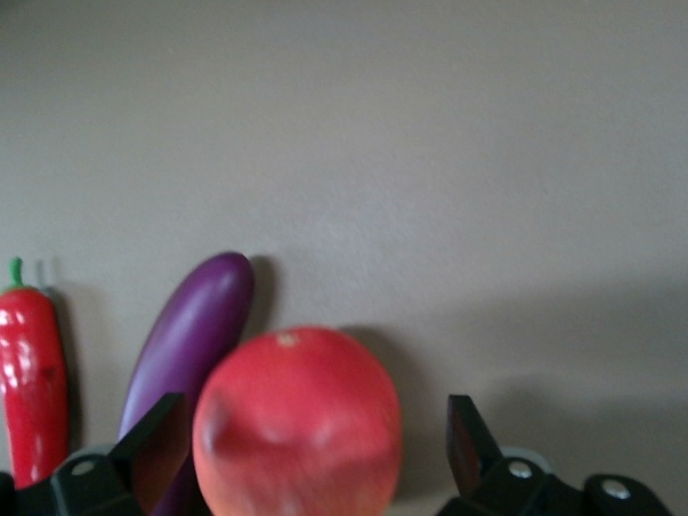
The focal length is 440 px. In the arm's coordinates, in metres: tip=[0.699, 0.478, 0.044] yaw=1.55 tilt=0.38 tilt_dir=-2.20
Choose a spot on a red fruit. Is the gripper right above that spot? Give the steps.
Red fruit: at (298, 421)
Going straight down, the gripper lands at: (321, 404)
Error right in the picture ≈ 0.001 m
Error up in the picture ≈ 0.001 m
Picture right, in the arm's axes = (cos(yaw), sin(yaw)) = (cos(1.55), sin(1.55)) = (0.021, 1.000)
Picture up, in the arm's axes = (-sin(yaw), cos(yaw)) = (-1.000, 0.021)
Move = error right × picture right + error up × picture up = 0.001 × (0.021, 1.000) + 0.001 × (-1.000, 0.021) = (-0.001, 0.001) m
New position = tip + move = (0.699, 0.478) + (-0.001, 0.001) = (0.698, 0.479) m
Distance to move = √((-0.001)² + 0.001²) = 0.001 m
Lined up (within 0.02 m)? 0.001 < 0.02, so yes
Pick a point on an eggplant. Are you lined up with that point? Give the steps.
Eggplant: at (200, 324)
Going straight down, the gripper lands at: (321, 404)
Error right in the picture ≈ -0.060 m
Error up in the picture ≈ 0.028 m
Picture right, in the arm's axes = (cos(yaw), sin(yaw)) = (cos(1.55), sin(1.55)) = (0.021, 1.000)
Picture up, in the arm's axes = (-sin(yaw), cos(yaw)) = (-1.000, 0.021)
Move = error right × picture right + error up × picture up = -0.060 × (0.021, 1.000) + 0.028 × (-1.000, 0.021) = (-0.029, -0.059) m
New position = tip + move = (0.699, 0.478) + (-0.029, -0.059) = (0.670, 0.419) m
Distance to move = √((-0.029)² + (-0.059)²) = 0.066 m
Lined up (within 0.02 m)? 0.066 ≥ 0.02, so no
